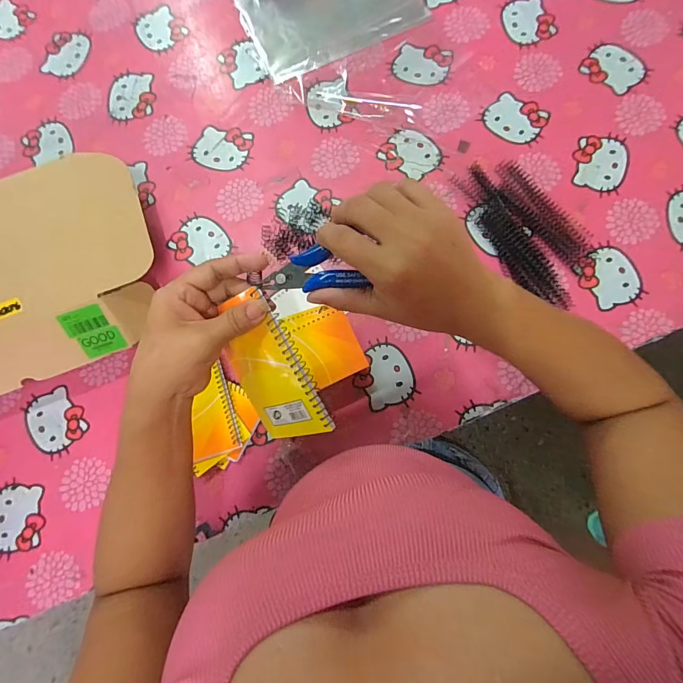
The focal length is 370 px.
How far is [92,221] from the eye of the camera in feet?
1.577

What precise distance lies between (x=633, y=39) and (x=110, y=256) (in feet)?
2.643

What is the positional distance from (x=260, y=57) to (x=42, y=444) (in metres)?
0.630

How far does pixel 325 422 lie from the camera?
0.993 ft

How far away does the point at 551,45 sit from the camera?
0.547 metres

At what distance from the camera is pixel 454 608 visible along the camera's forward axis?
0.607ft

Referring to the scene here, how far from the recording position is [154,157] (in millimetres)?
544

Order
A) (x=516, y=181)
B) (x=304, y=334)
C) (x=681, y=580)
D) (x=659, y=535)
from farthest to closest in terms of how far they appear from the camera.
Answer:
(x=516, y=181), (x=304, y=334), (x=659, y=535), (x=681, y=580)

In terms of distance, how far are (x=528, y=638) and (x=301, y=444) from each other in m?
0.327

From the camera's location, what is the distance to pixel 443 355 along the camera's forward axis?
18.78 inches

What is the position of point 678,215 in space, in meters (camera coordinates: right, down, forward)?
(0.451, -0.169, 0.496)

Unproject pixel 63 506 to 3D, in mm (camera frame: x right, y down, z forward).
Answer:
(-349, 207, 466)

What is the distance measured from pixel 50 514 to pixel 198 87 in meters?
0.627

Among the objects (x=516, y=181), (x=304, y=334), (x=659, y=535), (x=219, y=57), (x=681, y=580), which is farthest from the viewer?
(x=219, y=57)

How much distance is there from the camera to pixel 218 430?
45.1 centimetres

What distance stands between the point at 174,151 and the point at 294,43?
0.818ft

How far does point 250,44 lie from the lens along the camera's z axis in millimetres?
569

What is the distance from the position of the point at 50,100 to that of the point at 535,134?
2.396 feet

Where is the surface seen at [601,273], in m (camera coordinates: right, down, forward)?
(0.339, -0.089, 0.483)

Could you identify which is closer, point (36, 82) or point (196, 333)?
point (196, 333)

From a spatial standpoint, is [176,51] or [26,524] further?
[176,51]

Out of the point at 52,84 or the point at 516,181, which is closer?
the point at 516,181

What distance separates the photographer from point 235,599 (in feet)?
0.715
